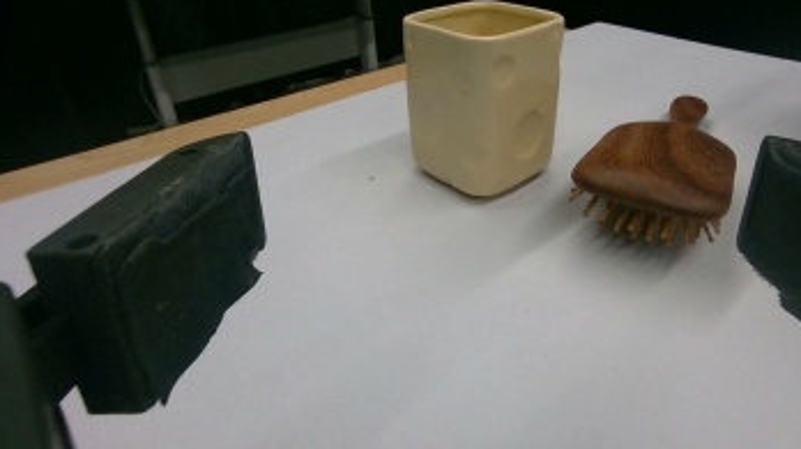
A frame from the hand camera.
**Question:** Is the list [the cup, the wooden hairbrush] already sorted by image x from largest to smallest, with x growing rightward?
A. no B. yes
**Answer:** A.

**Question:** A person stands across from the camera looking straight at it. To that person, is the cup on the right or left side of the wooden hairbrush?
A. left B. right
**Answer:** B.

**Question:** In a NumPy image array indexed as img[row, col] with row 0 at the top, is the row index of the cup smaller than that of the wooden hairbrush?
A. no B. yes
**Answer:** B.

